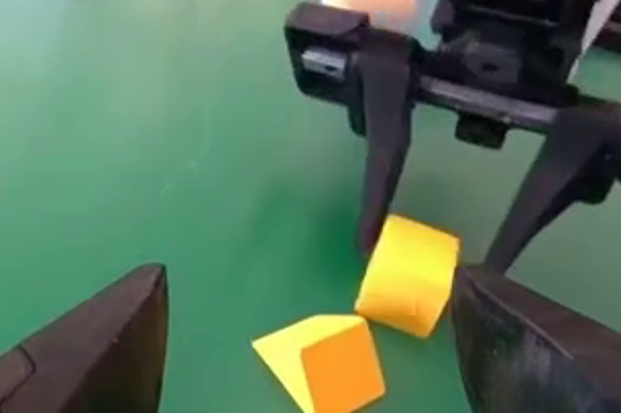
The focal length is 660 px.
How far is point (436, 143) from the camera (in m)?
0.380
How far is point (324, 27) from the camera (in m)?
0.277
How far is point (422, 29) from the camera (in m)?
0.454
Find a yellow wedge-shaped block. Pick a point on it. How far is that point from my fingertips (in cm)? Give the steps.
Where the fingertips would meet: at (318, 299), depth ≈ 11.0 cm
Yellow wedge-shaped block: at (322, 359), depth ≈ 21.6 cm
Forward = object depth − fingertip depth = 21.6 − 11.0 = 10.6 cm
Right of the fingertips ≈ 1.1 cm
Down from the fingertips ≈ 3.8 cm
Distance = √(forward² + right² + down²) = √(10.6² + 1.1² + 3.8²) = 11.3 cm
